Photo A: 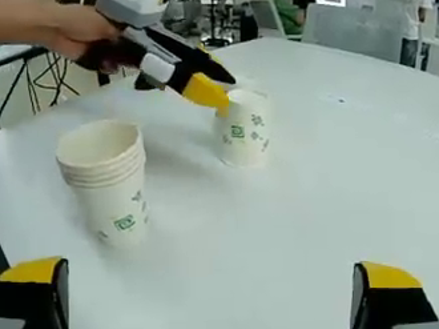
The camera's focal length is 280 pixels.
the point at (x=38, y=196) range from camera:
29.9 cm
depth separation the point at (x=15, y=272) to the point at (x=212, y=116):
40.0 cm
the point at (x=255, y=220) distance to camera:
28.0 cm
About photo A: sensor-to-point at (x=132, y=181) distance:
21.0 cm
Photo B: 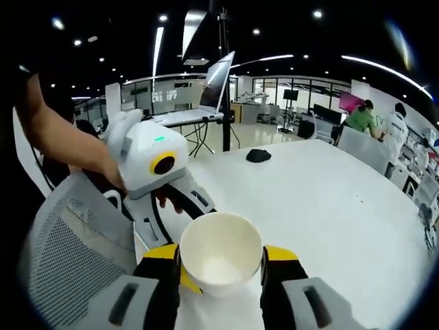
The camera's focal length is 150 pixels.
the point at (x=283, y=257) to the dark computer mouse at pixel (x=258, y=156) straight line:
46.2 cm
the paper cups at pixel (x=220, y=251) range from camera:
11.2 cm
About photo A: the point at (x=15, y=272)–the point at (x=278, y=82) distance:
65.2 cm
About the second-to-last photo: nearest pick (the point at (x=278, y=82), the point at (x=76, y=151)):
The point at (x=76, y=151)
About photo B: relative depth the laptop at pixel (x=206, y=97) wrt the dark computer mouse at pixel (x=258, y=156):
8.0 cm
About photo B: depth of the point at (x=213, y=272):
8.9 cm
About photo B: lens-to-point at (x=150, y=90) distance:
457.9 cm
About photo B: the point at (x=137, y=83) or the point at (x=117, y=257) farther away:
The point at (x=137, y=83)
